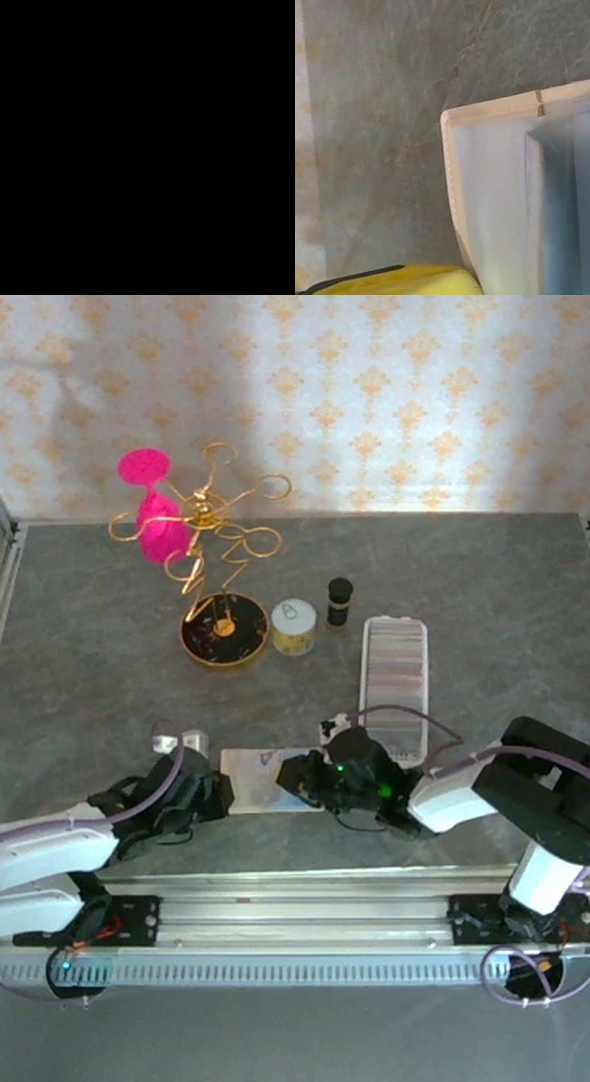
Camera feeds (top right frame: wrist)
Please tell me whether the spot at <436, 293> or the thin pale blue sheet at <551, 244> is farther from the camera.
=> The spot at <436, 293> is more distant.
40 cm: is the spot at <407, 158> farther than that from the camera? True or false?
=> False.
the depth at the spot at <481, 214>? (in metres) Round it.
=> 0.17 m.
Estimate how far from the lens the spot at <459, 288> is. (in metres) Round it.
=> Its depth is about 0.16 m.
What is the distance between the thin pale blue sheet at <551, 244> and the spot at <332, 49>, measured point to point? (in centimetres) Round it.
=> ~33 cm
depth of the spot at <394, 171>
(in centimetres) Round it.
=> Depth: 27 cm.
